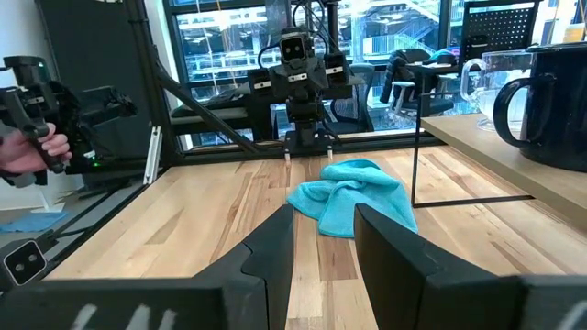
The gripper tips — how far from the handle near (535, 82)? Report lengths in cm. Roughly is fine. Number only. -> 22
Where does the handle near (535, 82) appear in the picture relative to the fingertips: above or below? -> above
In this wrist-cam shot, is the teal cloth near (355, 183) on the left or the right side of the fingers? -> right
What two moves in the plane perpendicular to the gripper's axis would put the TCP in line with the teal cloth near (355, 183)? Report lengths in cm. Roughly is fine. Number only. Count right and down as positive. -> [9, 16]
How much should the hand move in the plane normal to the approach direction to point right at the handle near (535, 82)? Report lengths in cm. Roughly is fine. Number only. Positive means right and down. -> [17, -4]
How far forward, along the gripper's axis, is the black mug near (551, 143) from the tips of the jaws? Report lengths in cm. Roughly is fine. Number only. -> 12
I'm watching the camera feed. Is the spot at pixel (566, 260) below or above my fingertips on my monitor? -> below
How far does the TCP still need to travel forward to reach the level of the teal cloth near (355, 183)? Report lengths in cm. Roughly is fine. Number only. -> 38
